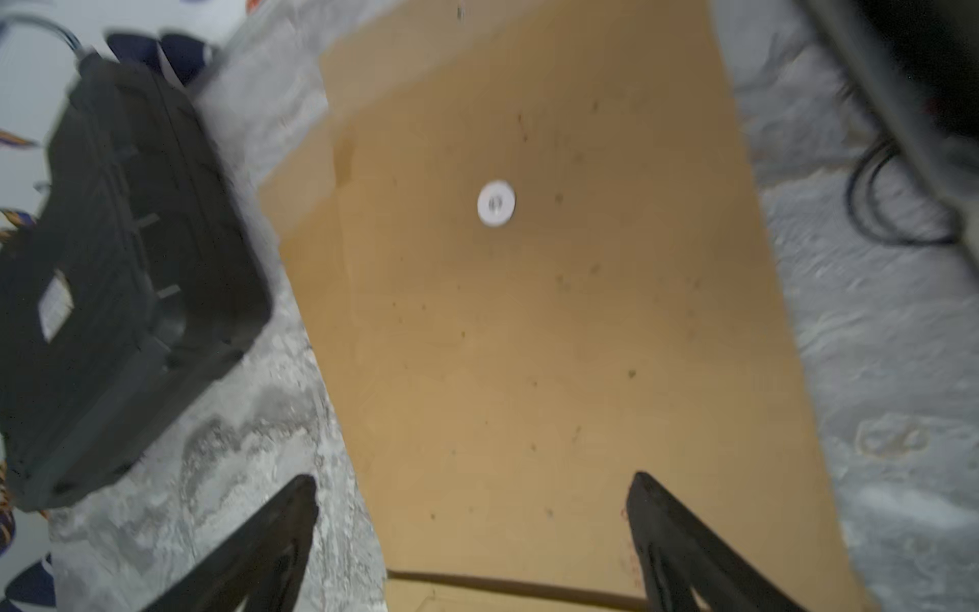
the black case seen at <137, 234> offset from fingertips:
Left by 0.257 m, up by 0.013 m, forward by 0.187 m
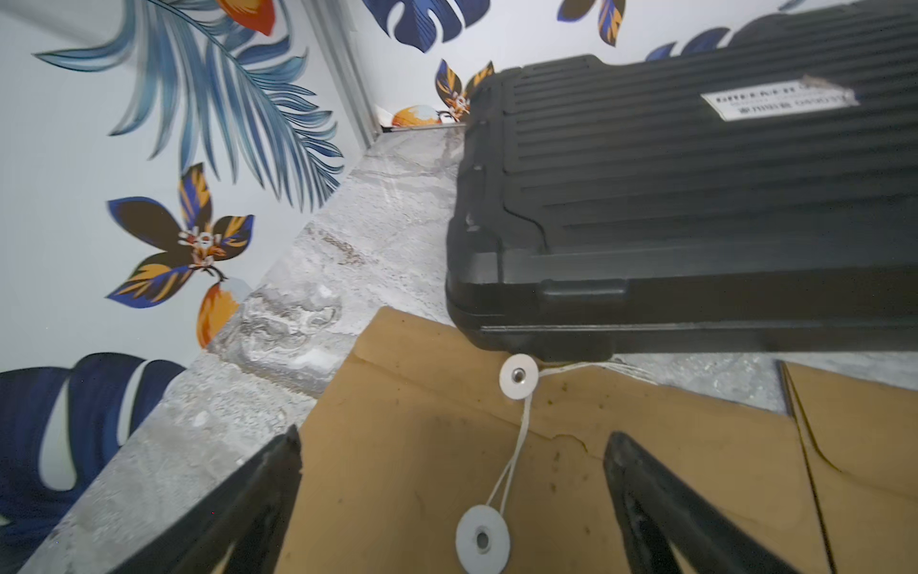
the black case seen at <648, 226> offset from fingertips:
Right by 0.090 m, up by 0.039 m, forward by 0.077 m
